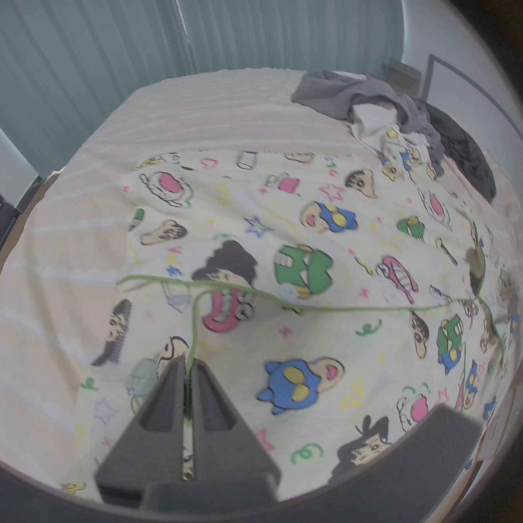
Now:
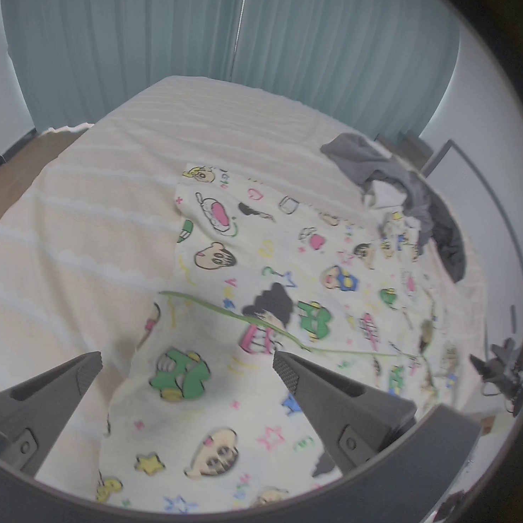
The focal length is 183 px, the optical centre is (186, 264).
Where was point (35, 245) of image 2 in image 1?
[26, 270]
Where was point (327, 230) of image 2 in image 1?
[300, 170]
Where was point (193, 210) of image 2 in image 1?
[139, 197]
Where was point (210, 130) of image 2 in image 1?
[168, 123]
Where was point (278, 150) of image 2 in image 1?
[239, 115]
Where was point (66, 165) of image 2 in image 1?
[49, 199]
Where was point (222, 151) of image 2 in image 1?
[178, 137]
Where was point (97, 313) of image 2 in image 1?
[66, 312]
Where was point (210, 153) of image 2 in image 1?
[166, 142]
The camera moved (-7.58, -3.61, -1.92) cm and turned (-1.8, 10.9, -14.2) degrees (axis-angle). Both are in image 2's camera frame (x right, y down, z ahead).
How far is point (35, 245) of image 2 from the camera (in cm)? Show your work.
Same point in image 1: (26, 270)
Lens distortion: too large to triangulate
Estimated depth ≈ 18.5 cm
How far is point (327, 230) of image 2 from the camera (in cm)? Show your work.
Same point in image 1: (300, 170)
Lens distortion: too large to triangulate
Estimated depth ≈ 22.1 cm
